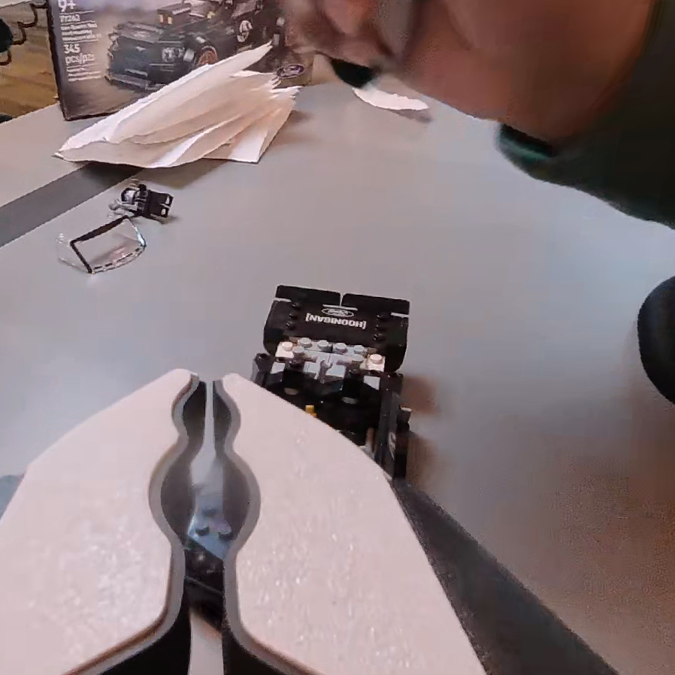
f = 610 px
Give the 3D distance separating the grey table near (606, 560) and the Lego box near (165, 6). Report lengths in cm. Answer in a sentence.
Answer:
The distance is about 56.2 centimetres.
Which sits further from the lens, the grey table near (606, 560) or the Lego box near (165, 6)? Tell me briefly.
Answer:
the Lego box
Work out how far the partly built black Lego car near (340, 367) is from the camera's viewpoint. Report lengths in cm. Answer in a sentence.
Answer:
It's roughly 26.1 centimetres from the lens.
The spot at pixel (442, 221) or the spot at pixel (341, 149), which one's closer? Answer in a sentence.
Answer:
The spot at pixel (442, 221) is nearer the lens.
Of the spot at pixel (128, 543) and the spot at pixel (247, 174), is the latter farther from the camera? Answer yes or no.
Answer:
Yes.
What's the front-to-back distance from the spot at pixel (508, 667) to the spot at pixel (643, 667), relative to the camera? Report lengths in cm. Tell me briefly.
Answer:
Estimated 13.3 centimetres.
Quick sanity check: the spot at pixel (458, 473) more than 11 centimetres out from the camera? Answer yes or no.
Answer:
Yes.
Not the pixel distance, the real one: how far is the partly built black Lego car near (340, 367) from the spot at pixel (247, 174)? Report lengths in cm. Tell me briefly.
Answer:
About 28.6 centimetres apart.
